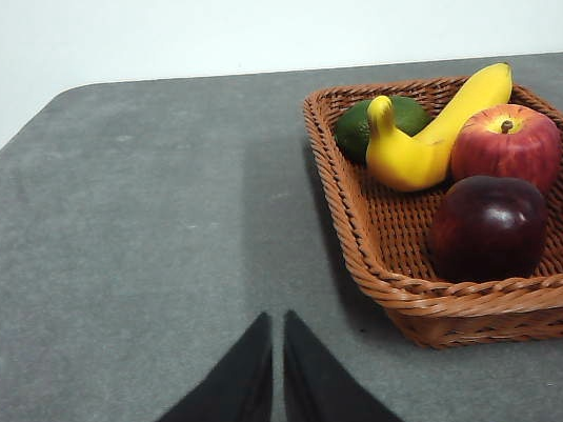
Is distance camera to the wicker basket @ (x=355, y=221) smaller than 0.1 m? -> No
By what amount is pixel (x=109, y=2) deeper than the red apple @ (x=505, y=144)? Reply in plain English. -> Looks like 0.335 m.
What's the camera depth reading for pixel (x=183, y=298)? Reply in plain English. -> 0.304 m.
Judging from the image, how far is the red apple @ (x=505, y=144) from pixel (x=49, y=51)? Reply in plain English. -> About 0.617 m apart.
distance from camera to pixel (x=136, y=283)? Reply in plain English. -> Close to 0.318 m.
Can you estimate how far pixel (x=136, y=283) is from the wicker basket @ (x=355, y=221)? Reply in plain English. -> About 0.155 m apart.
Compare the depth of pixel (x=487, y=206) and pixel (x=49, y=51); which is closer to the camera? Reply in plain English. -> Pixel (x=487, y=206) is closest.
